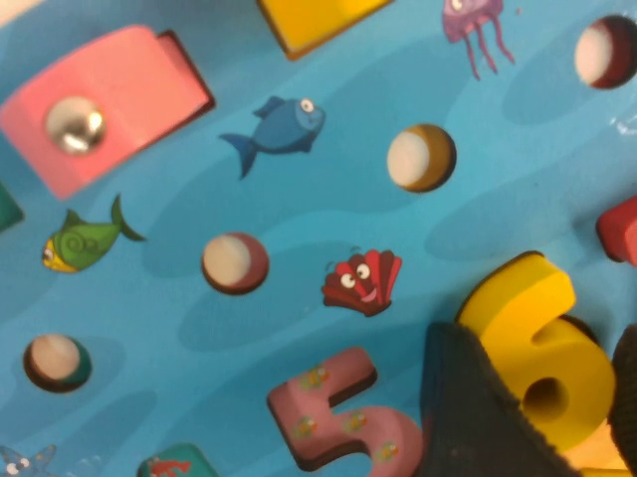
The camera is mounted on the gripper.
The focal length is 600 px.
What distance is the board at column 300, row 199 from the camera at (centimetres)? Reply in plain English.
The depth is 10.7 cm.

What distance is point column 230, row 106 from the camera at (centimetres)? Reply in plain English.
The depth is 10.2 cm.

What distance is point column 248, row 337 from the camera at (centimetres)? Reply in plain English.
The depth is 11.5 cm.

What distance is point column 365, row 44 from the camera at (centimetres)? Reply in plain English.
The depth is 10.0 cm.

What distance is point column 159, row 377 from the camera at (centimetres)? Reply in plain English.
The depth is 11.6 cm.

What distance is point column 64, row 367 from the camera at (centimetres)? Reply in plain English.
The depth is 11.6 cm.

